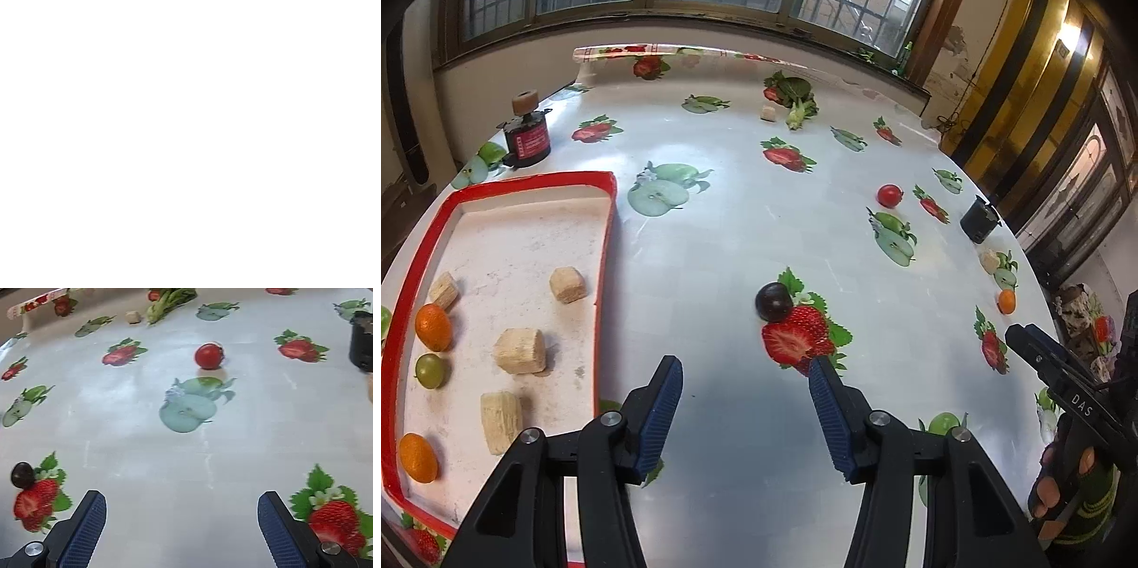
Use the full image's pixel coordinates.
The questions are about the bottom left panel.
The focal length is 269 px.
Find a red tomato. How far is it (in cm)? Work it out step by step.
Position in the image: (208, 355)
Endpoints: (193, 356), (224, 356)
Apparent span = 224 − 193 = 31 px
Physical span ≈ 3.8 cm
Depth = focal length × physical span ÷ apparent span = 269 × 3.8 ÷ 31 = 33.0 cm
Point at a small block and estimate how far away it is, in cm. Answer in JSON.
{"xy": [133, 316], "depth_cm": 48.1}
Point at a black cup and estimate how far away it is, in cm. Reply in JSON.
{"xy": [371, 345], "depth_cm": 25.3}
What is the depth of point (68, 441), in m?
0.29
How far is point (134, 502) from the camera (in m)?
0.22
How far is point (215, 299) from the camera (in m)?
0.51
